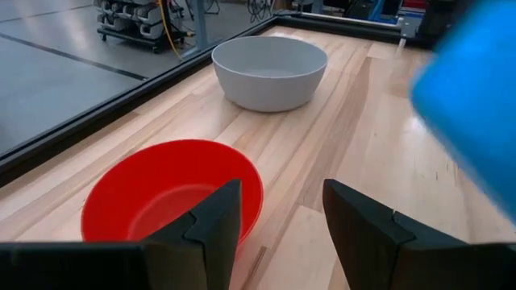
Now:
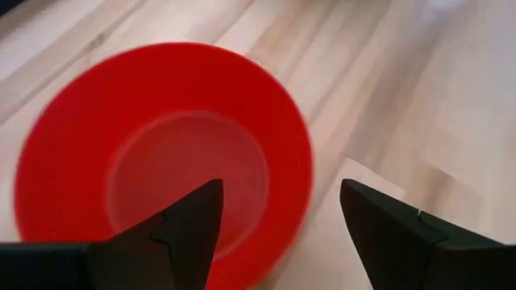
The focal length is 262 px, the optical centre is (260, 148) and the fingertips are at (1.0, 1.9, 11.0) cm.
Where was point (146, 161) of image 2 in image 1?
[158, 214]
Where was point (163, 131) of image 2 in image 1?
[170, 196]
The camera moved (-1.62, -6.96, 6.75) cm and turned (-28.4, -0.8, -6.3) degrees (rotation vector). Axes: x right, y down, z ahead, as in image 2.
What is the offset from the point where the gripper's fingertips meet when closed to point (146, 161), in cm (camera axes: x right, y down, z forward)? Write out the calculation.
In image 1: (158, 214)
Lens distortion: small
With the camera's turn undone = (158, 214) rotated by (28.4, 0.8, 6.3) degrees = (162, 70)
Parallax in y = 70 − 161 = -91 px
Pixels from centre = 70 − 148 = -78 px
Depth = (focal length × move down − pixels from centre × move ahead) / parallax = (262 × (-6.96) − (-78) × 6.75) / (-91) = (-1823.52 − (-526.5)) / (-91) = -1297.02 / (-91) = 14.3 cm
Right of the camera = (x − centre x) × depth / focal length = (146 − 260) × 14.3 / 262 = -6.2 cm
Down from the camera = (y − centre y) × depth / focal length = (161 − 148) × 14.3 / 262 = 0.7 cm
Offset = (right, down, depth) − fingertips = (-6.2, 0.7, 14.3) − (1.0, 1.9, 11.0) = (-7.2, -1.2, 3.3) cm
Is that point where the fingertips would close? no
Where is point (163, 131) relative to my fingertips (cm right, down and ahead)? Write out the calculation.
In image 1: (170, 196)
Lens distortion: small
With the camera's turn undone = (170, 196) rotated by (28.4, 0.8, 6.3) degrees = (173, 52)
Parallax in y = 52 − 131 = -79 px
Pixels from centre = 52 − 148 = -96 px
Depth = (focal length × move down − pixels from centre × move ahead) / parallax = (262 × (-6.96) − (-96) × 6.75) / (-79) = (-1823.52 − (-648)) / (-79) = -1175.52 / (-79) = 14.9 cm
Right of the camera = (x − centre x) × depth / focal length = (163 − 260) × 14.9 / 262 = -5.5 cm
Down from the camera = (y − centre y) × depth / focal length = (131 − 148) × 14.9 / 262 = -1.0 cm
Offset = (right, down, depth) − fingertips = (-5.5, -1.0, 14.9) − (1.0, 1.9, 11.0) = (-6.5, -2.9, 3.9) cm
Is that point where the fingertips would close? no
